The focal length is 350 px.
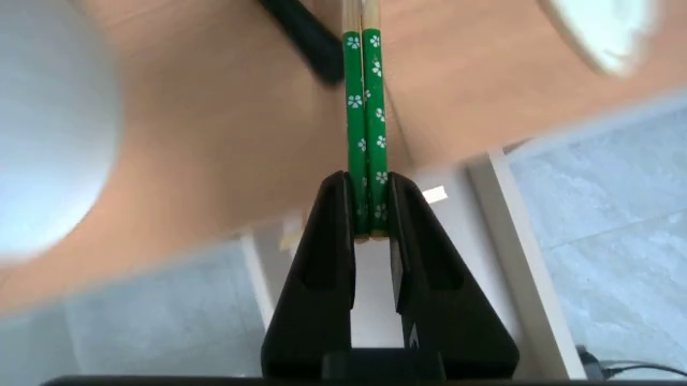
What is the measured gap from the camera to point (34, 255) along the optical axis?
20.6 centimetres

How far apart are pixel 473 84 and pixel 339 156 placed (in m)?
0.079

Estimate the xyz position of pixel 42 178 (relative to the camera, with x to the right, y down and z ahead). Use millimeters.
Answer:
(-177, -8, 205)

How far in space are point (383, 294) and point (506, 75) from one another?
1.295 feet

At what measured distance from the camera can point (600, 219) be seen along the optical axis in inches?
32.21

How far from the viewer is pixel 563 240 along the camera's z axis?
83.1 centimetres

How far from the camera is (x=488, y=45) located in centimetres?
18.2

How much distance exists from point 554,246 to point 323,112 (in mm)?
843

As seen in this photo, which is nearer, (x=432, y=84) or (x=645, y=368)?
(x=432, y=84)

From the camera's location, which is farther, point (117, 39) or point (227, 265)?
point (227, 265)

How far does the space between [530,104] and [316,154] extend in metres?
0.112

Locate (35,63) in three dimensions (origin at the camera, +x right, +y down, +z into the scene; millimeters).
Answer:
(-178, -75, 202)

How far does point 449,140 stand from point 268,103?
102 mm

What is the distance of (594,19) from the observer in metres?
0.174

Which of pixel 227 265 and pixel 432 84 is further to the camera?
pixel 227 265

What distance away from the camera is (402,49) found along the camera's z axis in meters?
0.186

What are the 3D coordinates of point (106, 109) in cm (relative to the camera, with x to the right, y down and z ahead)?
(-14.7, -5.2, 21.7)

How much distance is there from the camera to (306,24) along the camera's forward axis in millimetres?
188

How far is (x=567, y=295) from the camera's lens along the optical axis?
2.723ft

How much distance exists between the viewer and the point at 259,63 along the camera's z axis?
8.03 inches

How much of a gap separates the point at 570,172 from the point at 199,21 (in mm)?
883
